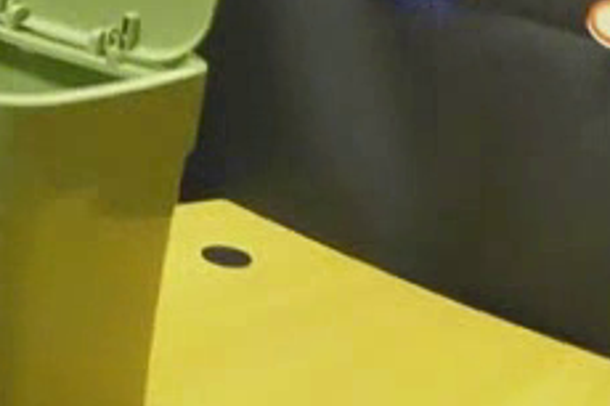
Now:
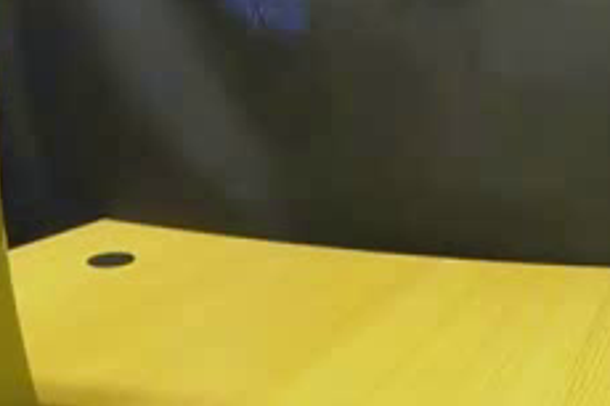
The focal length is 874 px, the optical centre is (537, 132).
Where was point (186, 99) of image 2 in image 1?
[351, 109]
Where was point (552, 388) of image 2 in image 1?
out of view
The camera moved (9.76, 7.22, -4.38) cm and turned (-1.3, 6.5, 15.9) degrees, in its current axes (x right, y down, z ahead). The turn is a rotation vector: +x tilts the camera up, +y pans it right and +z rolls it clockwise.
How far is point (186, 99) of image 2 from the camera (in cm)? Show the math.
Same point in image 1: (351, 109)
Lens distortion: too large to triangulate
Estimated depth ≈ 97.6 cm
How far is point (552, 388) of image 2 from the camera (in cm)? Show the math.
Same point in image 1: out of view, so can't triangulate
Estimated depth ≈ 53.3 cm
